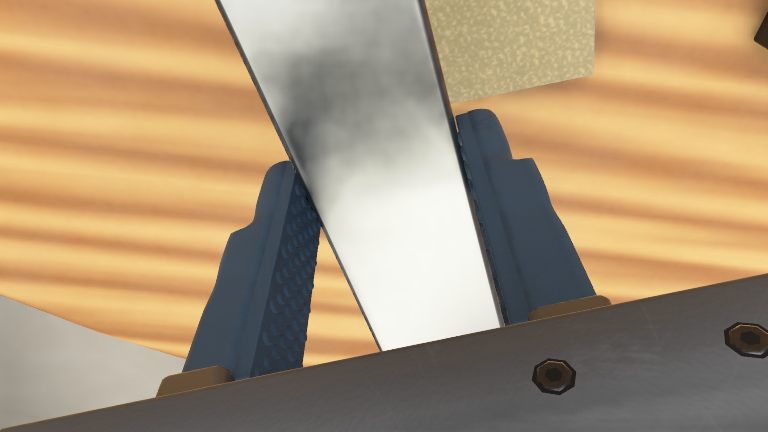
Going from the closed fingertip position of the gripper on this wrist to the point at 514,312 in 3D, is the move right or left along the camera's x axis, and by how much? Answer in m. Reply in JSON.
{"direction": "right", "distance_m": 0.021}

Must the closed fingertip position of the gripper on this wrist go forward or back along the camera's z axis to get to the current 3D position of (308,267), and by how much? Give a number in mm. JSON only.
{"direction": "back", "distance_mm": 19}

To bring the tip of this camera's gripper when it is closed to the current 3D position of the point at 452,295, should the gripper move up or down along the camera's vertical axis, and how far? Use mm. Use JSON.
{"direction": "down", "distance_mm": 40}

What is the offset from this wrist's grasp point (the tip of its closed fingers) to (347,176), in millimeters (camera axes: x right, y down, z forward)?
(-10, 4, -11)

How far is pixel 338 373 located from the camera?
70mm

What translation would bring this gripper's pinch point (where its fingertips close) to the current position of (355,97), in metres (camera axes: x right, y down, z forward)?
(-0.007, -0.014, -0.024)

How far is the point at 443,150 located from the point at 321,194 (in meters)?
0.04

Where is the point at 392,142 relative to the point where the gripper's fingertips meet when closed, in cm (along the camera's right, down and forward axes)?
(0.2, -0.4, -1.7)

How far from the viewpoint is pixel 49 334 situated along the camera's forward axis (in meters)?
1.50

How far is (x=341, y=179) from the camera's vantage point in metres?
0.14

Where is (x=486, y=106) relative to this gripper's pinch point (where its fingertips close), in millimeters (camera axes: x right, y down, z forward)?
(55, -44, 135)

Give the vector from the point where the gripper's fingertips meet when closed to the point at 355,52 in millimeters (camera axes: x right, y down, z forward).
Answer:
(-7, -23, -31)

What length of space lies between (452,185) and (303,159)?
40mm

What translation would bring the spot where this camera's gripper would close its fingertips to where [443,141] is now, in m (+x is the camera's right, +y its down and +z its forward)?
(0.015, -0.005, -0.017)

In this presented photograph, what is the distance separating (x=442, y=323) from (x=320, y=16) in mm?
104

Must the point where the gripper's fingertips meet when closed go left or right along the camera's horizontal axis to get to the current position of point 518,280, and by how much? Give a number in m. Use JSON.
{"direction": "right", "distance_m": 0.023}

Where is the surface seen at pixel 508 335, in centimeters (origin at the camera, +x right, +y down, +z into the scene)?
(1.5, 1.5, 6.7)

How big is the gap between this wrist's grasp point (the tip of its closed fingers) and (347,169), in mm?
16

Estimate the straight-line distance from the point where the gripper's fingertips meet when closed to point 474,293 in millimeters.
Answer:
50

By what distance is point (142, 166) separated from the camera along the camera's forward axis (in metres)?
0.31
